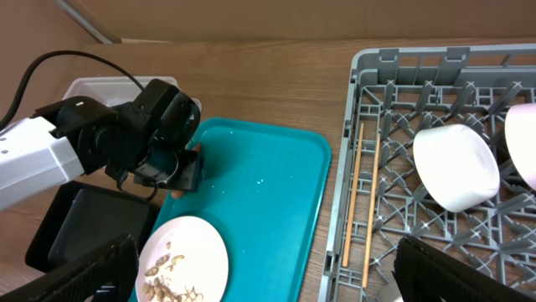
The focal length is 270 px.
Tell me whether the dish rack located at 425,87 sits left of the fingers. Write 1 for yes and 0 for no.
0
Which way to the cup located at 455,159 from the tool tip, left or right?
Easy: right.
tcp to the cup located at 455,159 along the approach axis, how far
I'd say 8.7 inches.
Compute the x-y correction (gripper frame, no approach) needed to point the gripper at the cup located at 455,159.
Go 9.0 inches to the right and 3.0 inches down.
